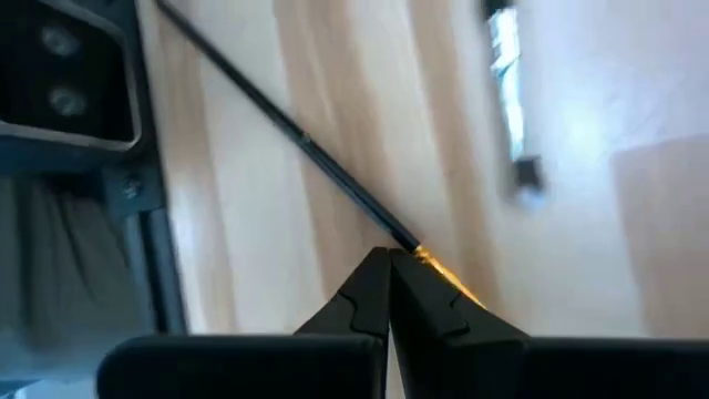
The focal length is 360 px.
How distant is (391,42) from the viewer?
0.109m

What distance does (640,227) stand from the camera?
0.094 meters

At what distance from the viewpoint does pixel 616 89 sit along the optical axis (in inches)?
3.73

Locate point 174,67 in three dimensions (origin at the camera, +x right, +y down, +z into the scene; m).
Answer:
(-0.063, -0.047, 0.126)

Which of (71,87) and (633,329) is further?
(71,87)

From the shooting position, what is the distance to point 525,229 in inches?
3.98

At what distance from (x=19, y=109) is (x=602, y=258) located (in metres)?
0.167

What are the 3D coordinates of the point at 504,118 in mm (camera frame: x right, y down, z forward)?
(42, -23, 102)

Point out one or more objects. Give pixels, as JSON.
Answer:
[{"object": "gold ferrule", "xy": [445, 273]}]

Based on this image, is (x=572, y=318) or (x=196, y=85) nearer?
(x=572, y=318)

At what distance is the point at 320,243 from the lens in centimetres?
11.8

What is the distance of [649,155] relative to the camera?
93 millimetres

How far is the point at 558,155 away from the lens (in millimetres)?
98

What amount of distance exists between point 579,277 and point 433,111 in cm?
6.1

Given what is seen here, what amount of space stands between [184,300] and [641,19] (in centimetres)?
16.7

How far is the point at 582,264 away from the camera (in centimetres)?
9.8
